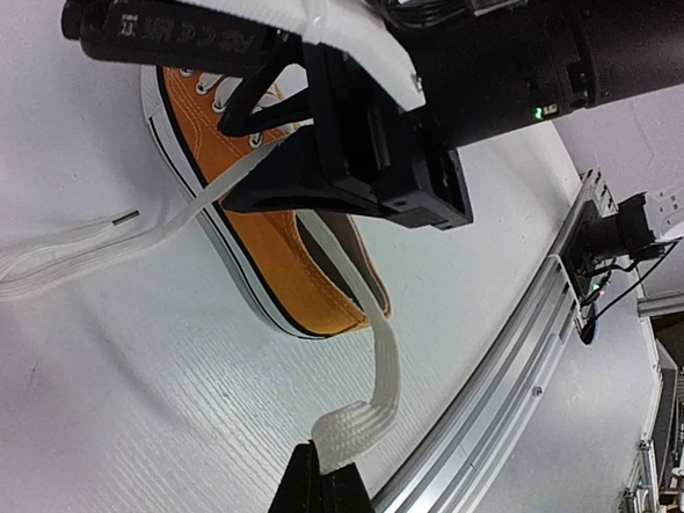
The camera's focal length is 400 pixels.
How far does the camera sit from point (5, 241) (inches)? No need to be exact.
6
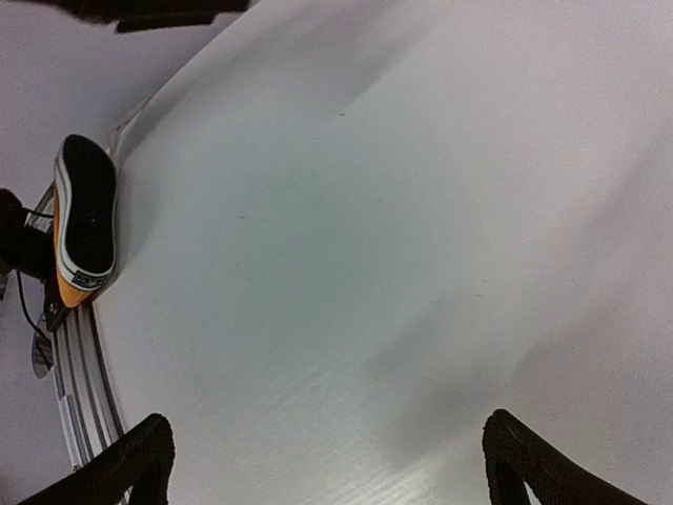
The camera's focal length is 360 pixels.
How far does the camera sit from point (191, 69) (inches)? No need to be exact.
18
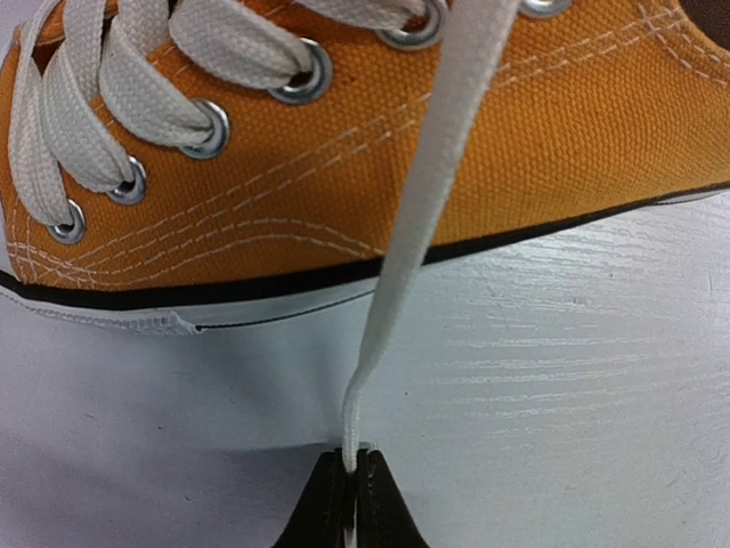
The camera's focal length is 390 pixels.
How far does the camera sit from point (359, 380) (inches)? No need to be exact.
4
